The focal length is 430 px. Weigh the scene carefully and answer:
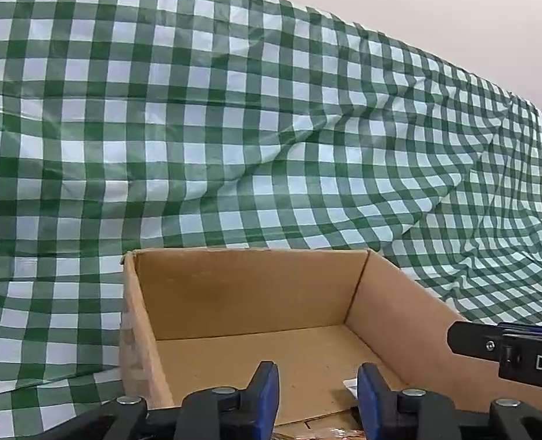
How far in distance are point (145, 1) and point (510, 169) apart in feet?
3.268

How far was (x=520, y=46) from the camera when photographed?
118.4cm

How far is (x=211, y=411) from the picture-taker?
8.6 cm

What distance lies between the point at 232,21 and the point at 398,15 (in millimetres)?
469

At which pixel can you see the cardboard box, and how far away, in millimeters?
(390, 299), 458 millimeters

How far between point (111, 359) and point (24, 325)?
11.4cm

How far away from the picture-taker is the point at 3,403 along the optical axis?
31.5 cm

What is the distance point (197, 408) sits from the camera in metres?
0.088

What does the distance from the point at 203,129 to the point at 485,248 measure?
0.722 m

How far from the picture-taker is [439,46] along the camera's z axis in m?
0.996

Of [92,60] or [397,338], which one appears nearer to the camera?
[397,338]

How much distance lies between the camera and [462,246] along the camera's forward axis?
0.898 meters

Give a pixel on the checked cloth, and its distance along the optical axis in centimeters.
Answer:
(215, 113), 64.5 centimeters

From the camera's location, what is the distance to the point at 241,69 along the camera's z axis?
65.4cm

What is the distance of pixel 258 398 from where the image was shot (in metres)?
0.102

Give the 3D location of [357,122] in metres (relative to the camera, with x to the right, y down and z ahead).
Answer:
(0.156, -0.183, 0.777)

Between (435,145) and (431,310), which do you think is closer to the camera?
(431,310)

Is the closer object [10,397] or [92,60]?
[10,397]

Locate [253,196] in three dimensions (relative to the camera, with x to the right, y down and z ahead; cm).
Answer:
(-2.8, -3.7, 68.3)
